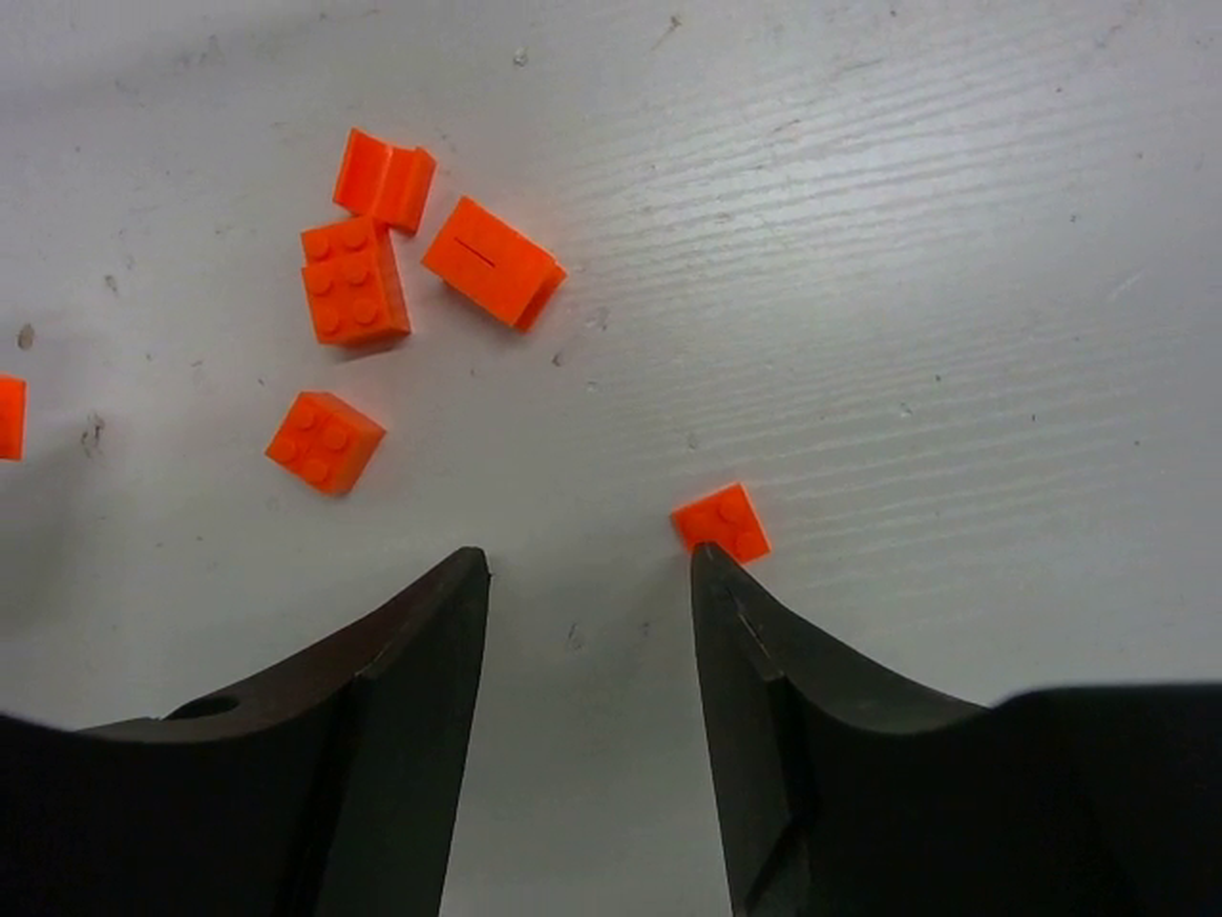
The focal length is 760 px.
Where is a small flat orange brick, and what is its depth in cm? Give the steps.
Position in the image: (722, 520)
Opposite edges: (684, 548), (756, 516)
Size in the image = sqrt((756 - 684)^2 + (548 - 516)^2) = 79 px
Real size ≈ 1.7 cm
Depth = focal length * real size / size in the image = 760 * 1.7 / 79 = 16.4 cm
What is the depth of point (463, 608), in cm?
12.5
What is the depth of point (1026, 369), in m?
0.155
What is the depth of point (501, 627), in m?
0.169
